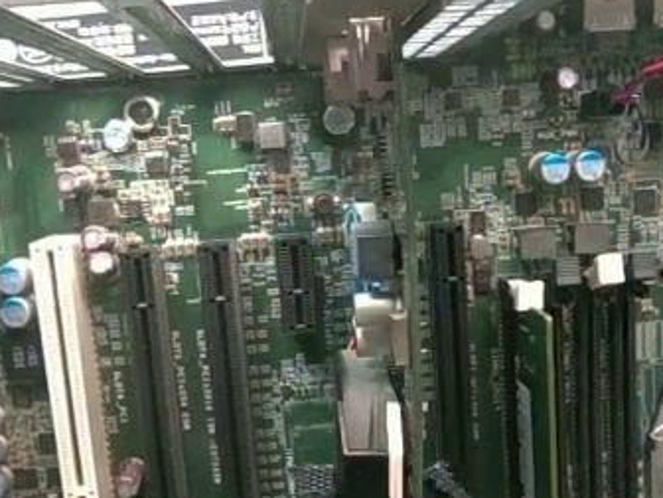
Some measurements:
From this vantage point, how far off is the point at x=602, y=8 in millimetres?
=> Estimated at 193 millimetres.
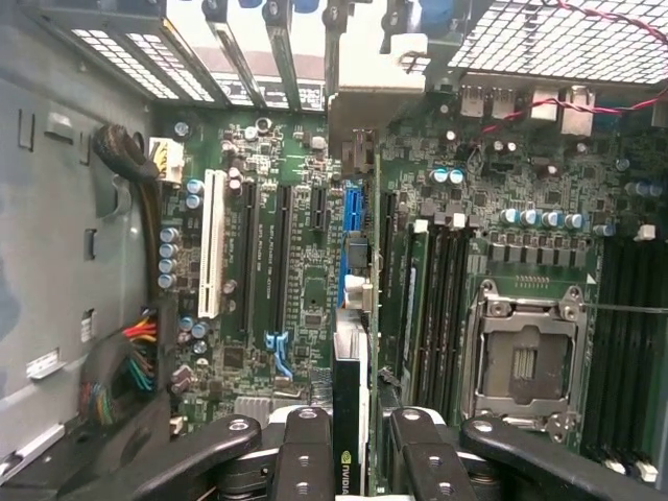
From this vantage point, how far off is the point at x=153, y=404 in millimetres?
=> Estimated at 215 millimetres.
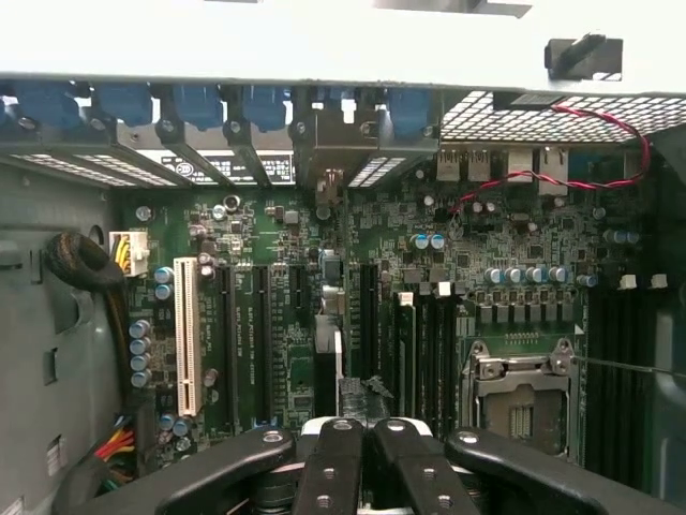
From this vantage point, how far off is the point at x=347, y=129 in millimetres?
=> Estimated at 130 millimetres.
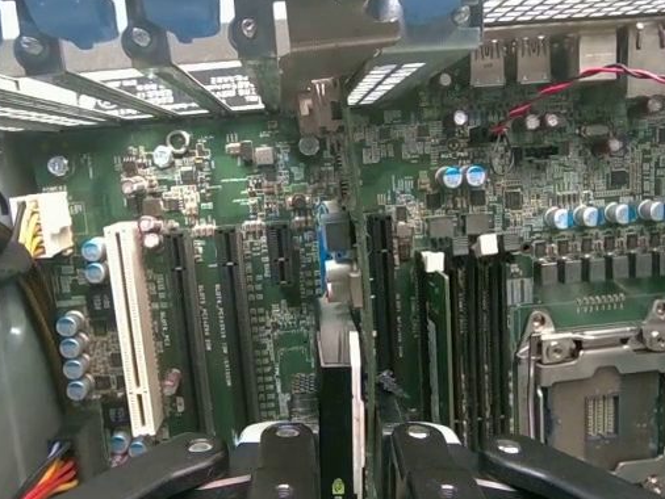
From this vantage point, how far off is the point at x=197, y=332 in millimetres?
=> Estimated at 214 millimetres.
